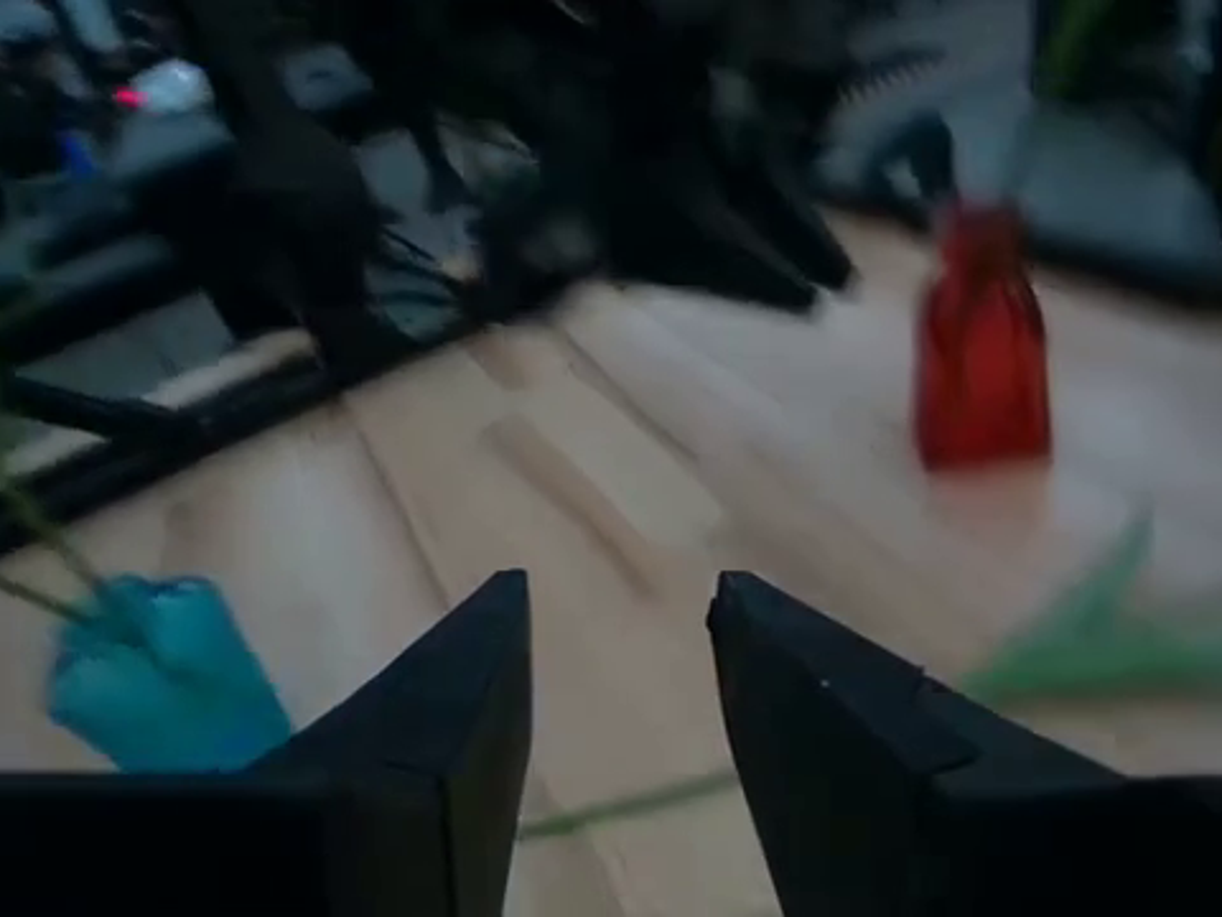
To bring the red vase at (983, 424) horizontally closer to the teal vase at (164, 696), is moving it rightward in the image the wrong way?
Yes.
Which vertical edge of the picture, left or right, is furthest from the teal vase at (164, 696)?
Right.
